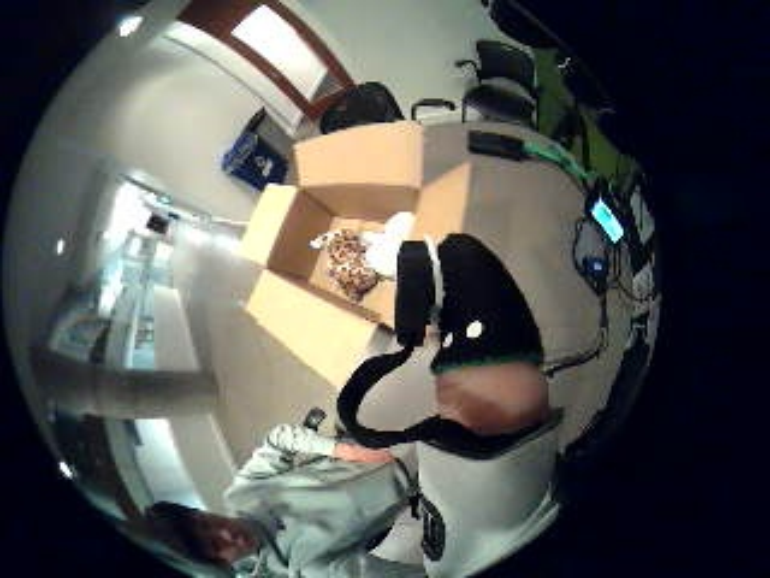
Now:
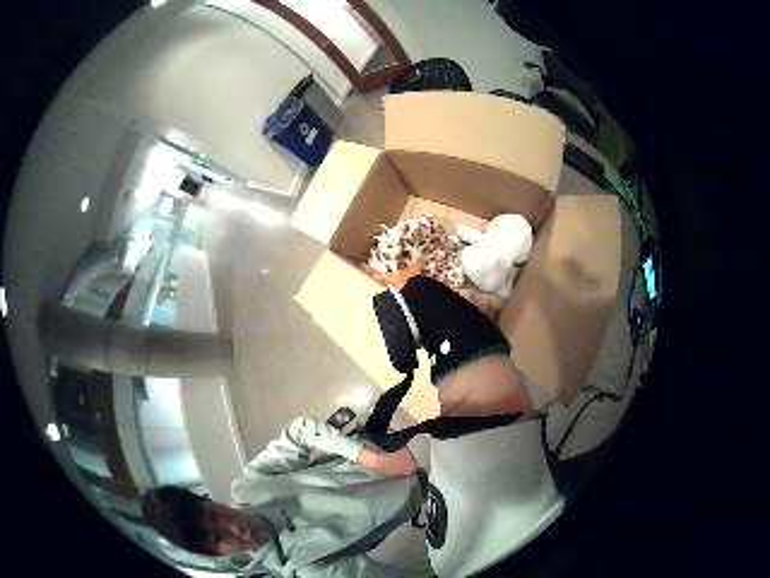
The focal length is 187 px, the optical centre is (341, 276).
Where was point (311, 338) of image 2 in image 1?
[289, 359]
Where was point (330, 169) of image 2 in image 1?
[264, 208]
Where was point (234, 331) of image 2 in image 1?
[216, 367]
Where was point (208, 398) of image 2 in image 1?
[200, 436]
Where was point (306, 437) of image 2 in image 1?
[286, 441]
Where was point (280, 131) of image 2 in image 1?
[238, 166]
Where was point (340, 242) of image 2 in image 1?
[279, 264]
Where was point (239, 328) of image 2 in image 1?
[220, 362]
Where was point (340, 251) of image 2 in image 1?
[279, 271]
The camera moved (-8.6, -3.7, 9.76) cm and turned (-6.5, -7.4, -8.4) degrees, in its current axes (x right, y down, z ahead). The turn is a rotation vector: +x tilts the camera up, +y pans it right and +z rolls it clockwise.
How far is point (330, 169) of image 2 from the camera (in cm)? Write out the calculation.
In image 1: (264, 208)
Lens distortion: too large to triangulate
Depth by eye ~ 33.3 cm
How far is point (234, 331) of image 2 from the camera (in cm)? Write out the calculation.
In image 1: (216, 367)
Lens distortion: too large to triangulate
Depth by eye ~ 227.3 cm
